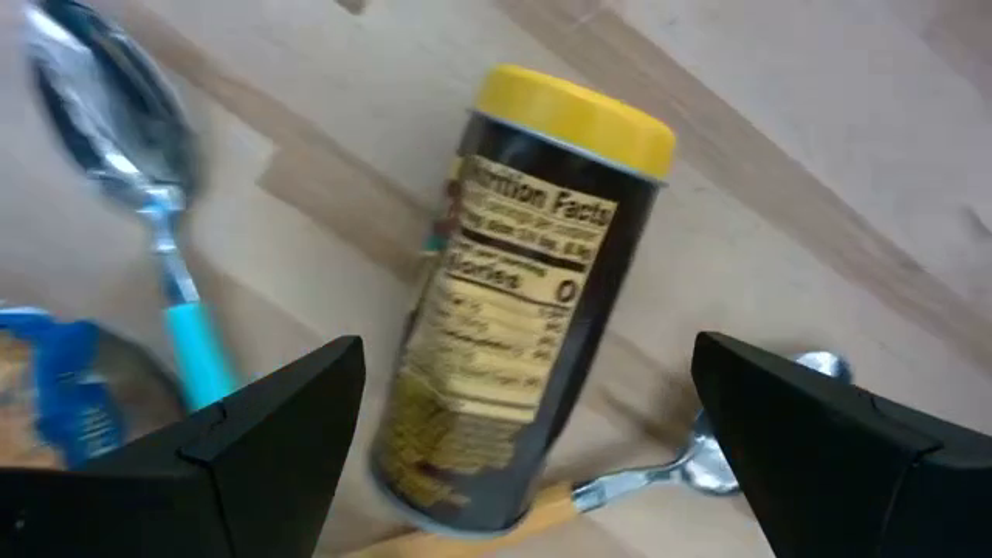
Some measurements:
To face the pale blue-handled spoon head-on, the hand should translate 11.6 cm left and 5.3 cm up.
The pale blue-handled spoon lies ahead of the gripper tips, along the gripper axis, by 4.9 cm.
